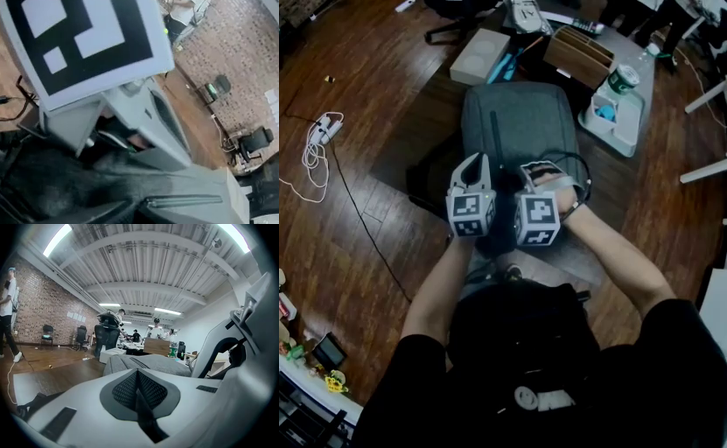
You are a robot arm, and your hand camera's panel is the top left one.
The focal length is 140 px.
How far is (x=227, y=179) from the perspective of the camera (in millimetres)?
348

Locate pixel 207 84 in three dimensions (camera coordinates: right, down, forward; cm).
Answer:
(142.2, -60.1, 279.8)

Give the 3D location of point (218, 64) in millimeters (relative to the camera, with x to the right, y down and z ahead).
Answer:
(1684, -1062, 2768)

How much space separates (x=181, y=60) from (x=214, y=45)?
789 mm

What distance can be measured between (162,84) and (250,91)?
205.9 cm

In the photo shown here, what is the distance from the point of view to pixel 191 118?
8.039 ft

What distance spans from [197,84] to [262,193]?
2744mm

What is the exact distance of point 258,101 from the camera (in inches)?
101.91

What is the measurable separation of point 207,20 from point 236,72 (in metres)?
1.219

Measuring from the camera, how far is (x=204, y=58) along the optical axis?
2.867 metres

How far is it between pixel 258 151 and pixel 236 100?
1551 mm

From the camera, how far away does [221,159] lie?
97.32 inches

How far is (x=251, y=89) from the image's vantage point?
2.594 m

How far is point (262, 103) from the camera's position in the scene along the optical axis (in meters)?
2.572

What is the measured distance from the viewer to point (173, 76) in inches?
110.22

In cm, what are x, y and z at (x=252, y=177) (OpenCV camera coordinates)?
(98.2, 52.4, 92.0)

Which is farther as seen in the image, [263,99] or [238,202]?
[263,99]

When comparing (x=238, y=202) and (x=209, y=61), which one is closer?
(x=238, y=202)

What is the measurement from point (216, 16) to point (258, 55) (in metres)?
1.140

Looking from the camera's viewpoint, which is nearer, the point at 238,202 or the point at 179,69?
the point at 238,202

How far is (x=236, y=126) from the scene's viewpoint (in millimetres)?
3055
